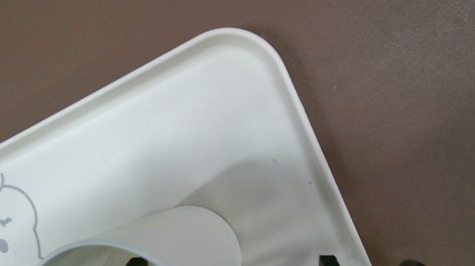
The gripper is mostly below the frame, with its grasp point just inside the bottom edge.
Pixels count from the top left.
required lateral move for the tray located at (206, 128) = Left.
